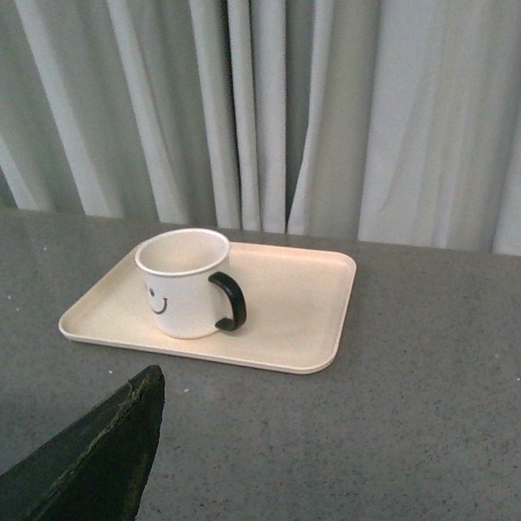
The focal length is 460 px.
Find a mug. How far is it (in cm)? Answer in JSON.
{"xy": [192, 291], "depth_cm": 43.8}
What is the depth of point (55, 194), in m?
0.791
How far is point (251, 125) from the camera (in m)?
0.611
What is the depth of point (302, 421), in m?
0.393
